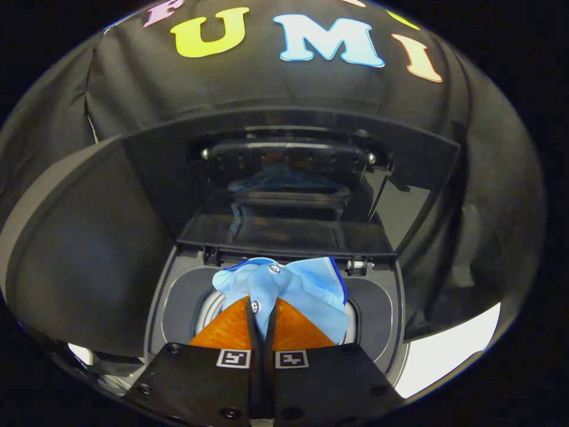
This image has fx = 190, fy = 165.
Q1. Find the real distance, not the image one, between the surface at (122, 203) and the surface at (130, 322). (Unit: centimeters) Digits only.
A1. 21.6

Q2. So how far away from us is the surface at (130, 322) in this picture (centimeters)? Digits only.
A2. 17.9

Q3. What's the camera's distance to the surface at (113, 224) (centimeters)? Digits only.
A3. 18.4

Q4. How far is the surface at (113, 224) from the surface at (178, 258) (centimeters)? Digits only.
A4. 12.6

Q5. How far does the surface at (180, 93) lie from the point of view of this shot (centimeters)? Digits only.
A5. 51.0

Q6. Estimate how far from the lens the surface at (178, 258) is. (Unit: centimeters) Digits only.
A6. 27.3

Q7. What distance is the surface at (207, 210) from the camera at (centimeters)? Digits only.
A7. 23.1

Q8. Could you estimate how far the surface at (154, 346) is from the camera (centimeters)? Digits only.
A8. 16.4

